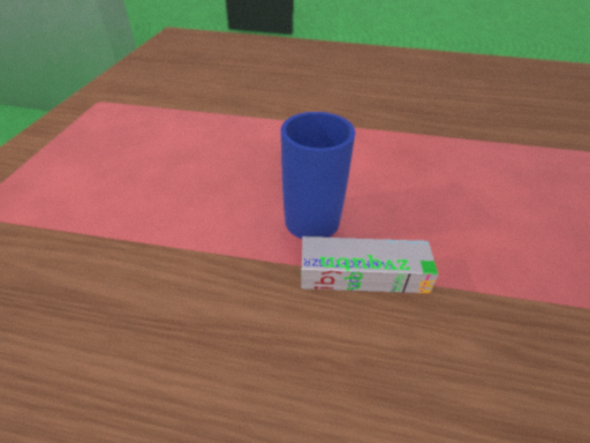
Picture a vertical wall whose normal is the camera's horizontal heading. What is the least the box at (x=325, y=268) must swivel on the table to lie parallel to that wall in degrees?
about 2 degrees

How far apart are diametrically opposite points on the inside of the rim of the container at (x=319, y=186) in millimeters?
about 43 millimeters

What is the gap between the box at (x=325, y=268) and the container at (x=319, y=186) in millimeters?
about 15 millimeters

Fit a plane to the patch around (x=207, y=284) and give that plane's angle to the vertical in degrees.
about 90 degrees

